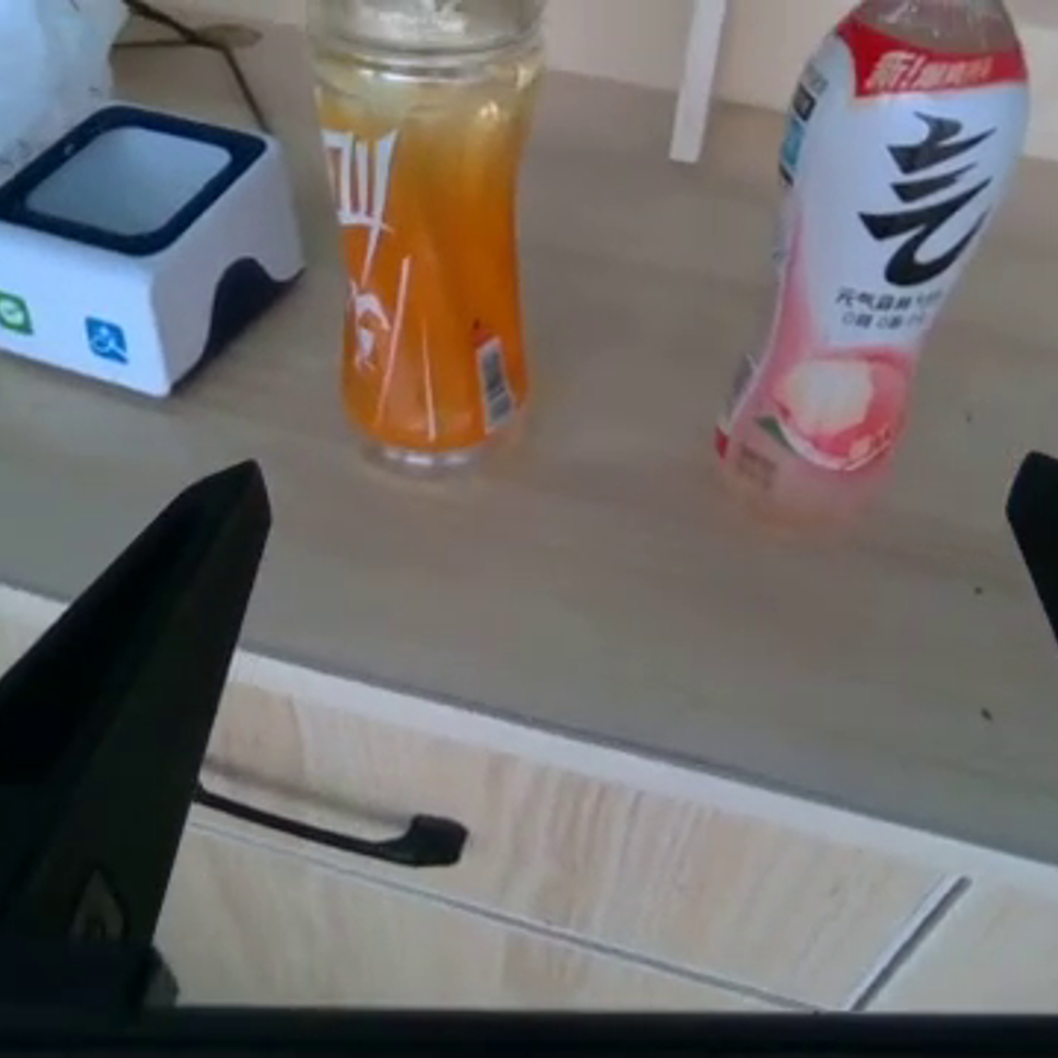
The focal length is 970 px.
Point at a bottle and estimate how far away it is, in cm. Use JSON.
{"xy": [909, 116], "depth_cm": 23.8}
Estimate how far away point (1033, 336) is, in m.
0.48
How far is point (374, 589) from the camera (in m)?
0.35
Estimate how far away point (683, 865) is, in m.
0.34
